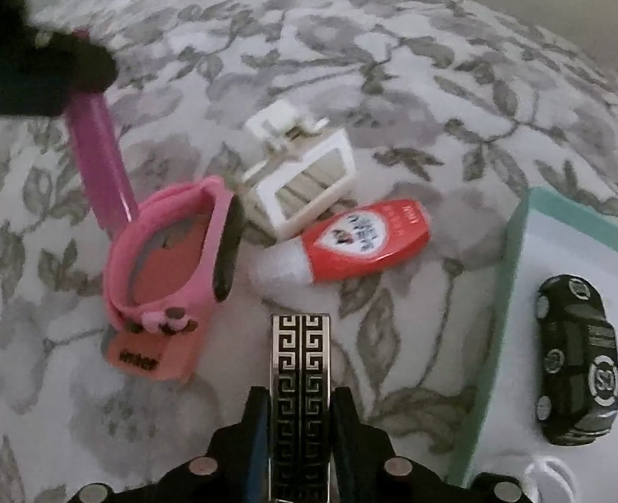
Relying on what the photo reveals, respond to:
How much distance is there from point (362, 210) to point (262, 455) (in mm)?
101

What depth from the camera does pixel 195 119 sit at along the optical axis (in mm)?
210

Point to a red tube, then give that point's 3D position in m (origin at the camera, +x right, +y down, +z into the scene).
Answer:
(360, 240), at (0.020, -0.004, 0.141)

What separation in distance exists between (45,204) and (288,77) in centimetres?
17.9

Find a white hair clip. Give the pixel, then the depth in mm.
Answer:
(307, 169), 149 mm

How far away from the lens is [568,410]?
0.325 ft

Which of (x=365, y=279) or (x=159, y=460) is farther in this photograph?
(x=365, y=279)

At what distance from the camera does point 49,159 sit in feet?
0.69

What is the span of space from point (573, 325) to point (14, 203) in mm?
324

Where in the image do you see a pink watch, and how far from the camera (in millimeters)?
(171, 264), 130 millimeters

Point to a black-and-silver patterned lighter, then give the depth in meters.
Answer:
(301,388), 0.112 meters

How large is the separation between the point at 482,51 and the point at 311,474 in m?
0.32

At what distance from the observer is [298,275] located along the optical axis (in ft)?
0.46

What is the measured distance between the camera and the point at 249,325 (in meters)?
0.14

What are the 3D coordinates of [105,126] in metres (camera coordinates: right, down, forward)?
(-0.069, -0.045, 0.106)

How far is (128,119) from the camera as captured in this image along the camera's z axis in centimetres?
21.9

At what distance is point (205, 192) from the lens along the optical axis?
133mm

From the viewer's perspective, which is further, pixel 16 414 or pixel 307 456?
pixel 16 414

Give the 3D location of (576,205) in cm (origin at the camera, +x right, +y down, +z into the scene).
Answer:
(12.1, -2.5, 13.2)

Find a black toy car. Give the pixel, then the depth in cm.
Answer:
(578, 359), 10.3 cm

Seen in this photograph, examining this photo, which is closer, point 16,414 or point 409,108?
point 16,414

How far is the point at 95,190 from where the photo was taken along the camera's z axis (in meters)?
0.12
